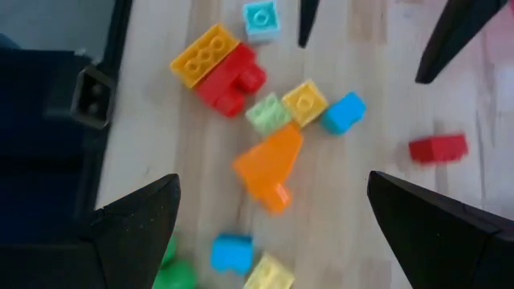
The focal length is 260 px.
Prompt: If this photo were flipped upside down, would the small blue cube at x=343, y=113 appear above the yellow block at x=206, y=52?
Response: Yes

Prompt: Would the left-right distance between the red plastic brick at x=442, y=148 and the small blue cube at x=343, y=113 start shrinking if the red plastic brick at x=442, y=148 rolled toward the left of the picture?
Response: Yes

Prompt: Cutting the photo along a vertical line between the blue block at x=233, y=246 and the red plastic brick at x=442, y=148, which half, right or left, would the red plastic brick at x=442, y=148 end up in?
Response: Right

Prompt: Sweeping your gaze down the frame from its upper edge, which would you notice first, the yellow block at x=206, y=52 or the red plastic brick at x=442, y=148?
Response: The yellow block

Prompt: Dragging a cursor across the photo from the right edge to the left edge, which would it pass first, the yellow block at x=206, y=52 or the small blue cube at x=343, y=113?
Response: The small blue cube

